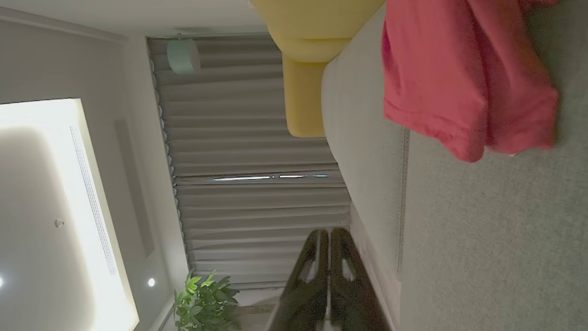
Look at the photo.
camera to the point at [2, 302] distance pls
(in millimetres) The camera is 2166 mm from the point at [2, 302].
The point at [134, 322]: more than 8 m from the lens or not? no
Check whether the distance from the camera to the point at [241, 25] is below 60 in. no
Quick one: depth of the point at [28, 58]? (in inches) Its depth is about 96.8 in.
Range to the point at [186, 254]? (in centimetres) I'd say 412.0 cm.
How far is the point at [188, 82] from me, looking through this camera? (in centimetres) 369.1 cm from the camera.
